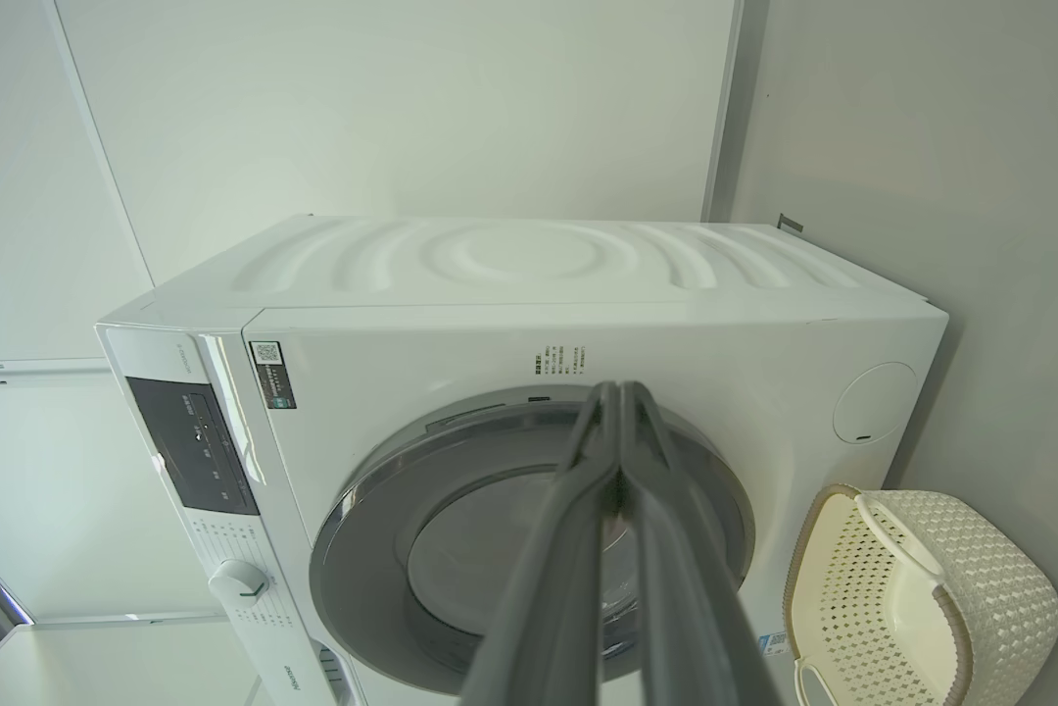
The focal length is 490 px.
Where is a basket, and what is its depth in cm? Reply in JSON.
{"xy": [900, 606], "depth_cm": 54.6}
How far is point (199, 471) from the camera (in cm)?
41.0
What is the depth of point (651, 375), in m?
0.421
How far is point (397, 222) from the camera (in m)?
0.613
